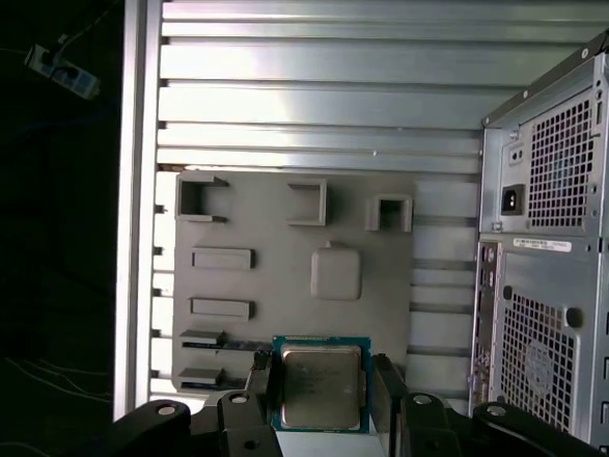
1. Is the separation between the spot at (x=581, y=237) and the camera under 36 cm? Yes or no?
yes
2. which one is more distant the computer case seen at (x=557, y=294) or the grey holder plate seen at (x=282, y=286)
It would be the grey holder plate.
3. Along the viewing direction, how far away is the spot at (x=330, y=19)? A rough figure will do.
38 cm.
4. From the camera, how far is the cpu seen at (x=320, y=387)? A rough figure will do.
It's roughly 15 cm from the lens.
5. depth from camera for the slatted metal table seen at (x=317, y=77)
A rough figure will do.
The camera is 38 cm from the slatted metal table seen at (x=317, y=77).
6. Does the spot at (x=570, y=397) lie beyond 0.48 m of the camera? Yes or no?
no
